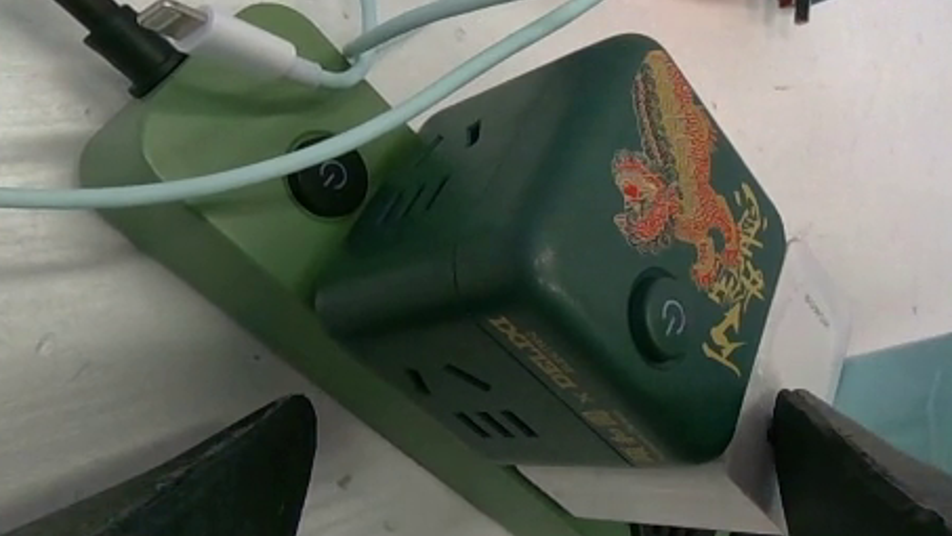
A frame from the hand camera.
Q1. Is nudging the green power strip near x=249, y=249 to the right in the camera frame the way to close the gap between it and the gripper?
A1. yes

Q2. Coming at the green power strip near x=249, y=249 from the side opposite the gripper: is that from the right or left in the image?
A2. left

